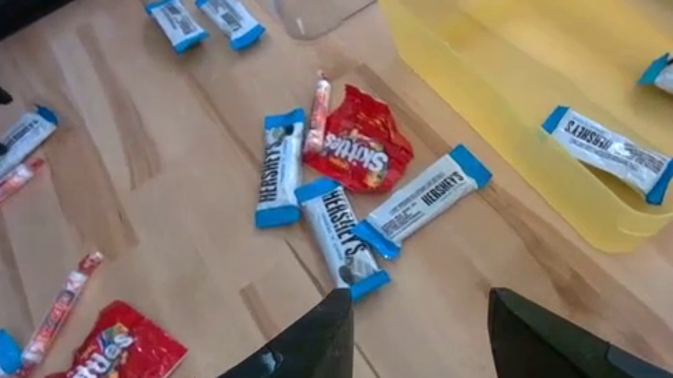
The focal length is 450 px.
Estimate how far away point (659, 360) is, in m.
0.238
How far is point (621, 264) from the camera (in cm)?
26.3
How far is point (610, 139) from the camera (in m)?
0.282
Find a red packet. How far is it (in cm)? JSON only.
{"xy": [362, 157], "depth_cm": 31.3}
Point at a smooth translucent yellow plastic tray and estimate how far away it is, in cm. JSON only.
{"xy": [519, 52], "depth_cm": 34.3}
